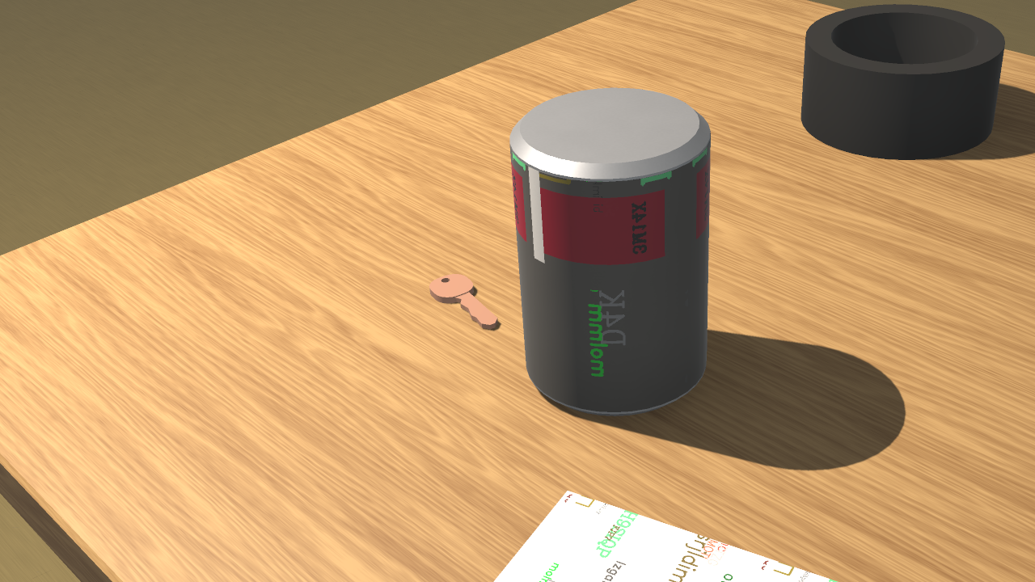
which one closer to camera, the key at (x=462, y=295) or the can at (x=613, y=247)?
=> the can
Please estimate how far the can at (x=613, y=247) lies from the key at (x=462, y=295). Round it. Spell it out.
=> fourteen centimetres
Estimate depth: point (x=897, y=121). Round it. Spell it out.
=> sixty-six centimetres
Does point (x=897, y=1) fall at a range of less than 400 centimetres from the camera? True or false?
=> true
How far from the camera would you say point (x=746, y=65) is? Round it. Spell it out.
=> seventy-nine centimetres
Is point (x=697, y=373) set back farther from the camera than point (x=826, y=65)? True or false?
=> false
